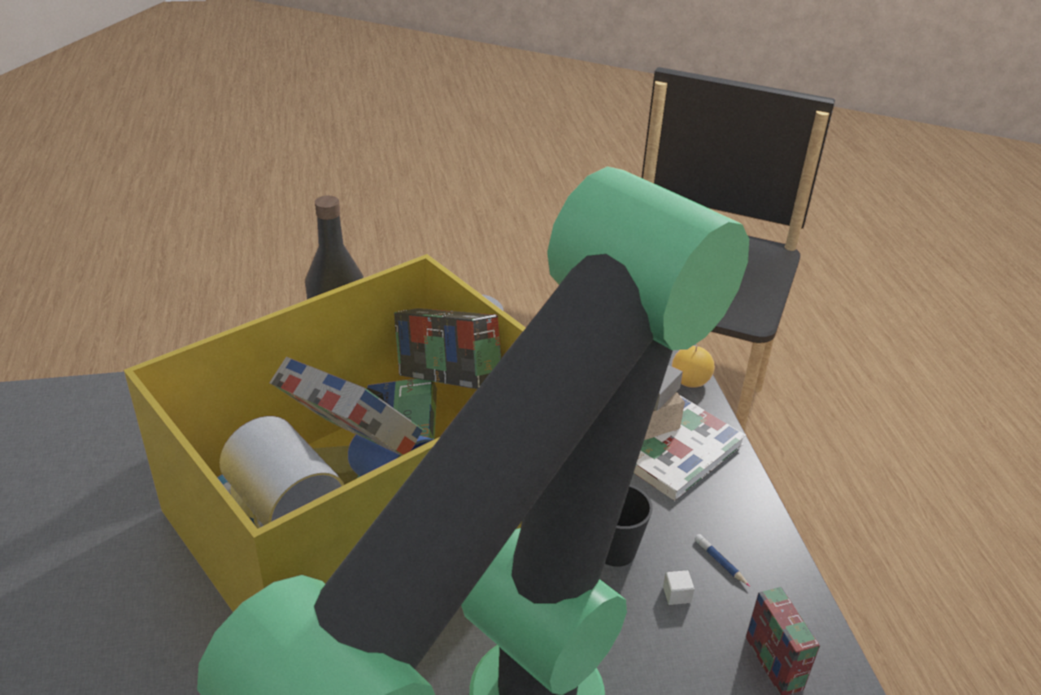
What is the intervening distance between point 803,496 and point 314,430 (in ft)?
4.911

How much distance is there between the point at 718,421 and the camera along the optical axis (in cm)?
133.3

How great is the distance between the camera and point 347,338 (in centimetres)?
124.0

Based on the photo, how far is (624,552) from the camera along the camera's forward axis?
1.127 metres

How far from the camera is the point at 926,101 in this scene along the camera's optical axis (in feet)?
13.586

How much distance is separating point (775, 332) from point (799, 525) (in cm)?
49.1

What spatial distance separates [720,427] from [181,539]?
0.703 metres

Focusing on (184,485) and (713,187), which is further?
(713,187)

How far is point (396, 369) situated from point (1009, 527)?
5.665 ft

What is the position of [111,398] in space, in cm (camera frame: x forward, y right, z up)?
(135.2, -56.6, -7.0)

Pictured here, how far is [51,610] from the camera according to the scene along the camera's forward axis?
107.1 centimetres

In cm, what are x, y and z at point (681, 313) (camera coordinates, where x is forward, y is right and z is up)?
(70.1, 11.6, 2.4)

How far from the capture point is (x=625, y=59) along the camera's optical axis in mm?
4538

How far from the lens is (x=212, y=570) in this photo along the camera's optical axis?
3.544 feet

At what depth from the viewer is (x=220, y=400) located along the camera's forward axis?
115.8 cm

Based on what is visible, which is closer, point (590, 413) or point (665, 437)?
point (590, 413)

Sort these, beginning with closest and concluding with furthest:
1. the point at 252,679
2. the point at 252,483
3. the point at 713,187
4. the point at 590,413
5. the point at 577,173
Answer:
the point at 252,679 < the point at 590,413 < the point at 252,483 < the point at 713,187 < the point at 577,173
